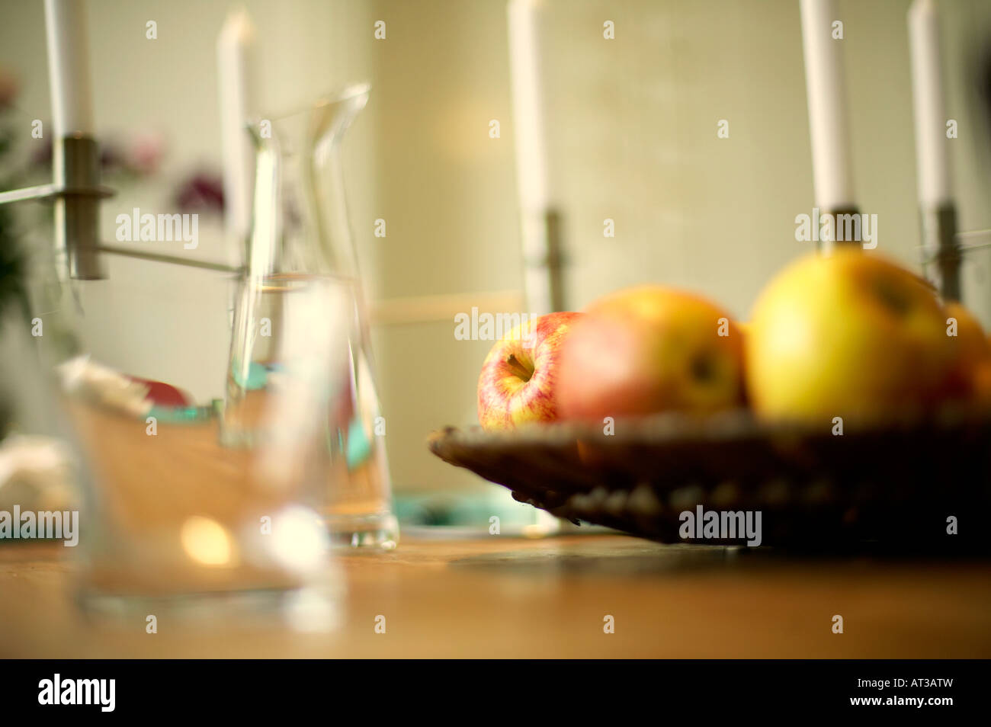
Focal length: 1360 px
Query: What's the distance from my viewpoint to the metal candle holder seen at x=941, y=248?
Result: 77.2 cm
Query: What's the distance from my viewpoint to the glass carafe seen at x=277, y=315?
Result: 64.0 cm
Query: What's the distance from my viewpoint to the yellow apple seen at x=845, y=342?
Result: 55.8 cm
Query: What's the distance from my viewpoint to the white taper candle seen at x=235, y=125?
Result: 91.6 cm
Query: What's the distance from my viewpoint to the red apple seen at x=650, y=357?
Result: 59.2 cm
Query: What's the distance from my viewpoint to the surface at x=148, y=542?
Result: 50.6 cm
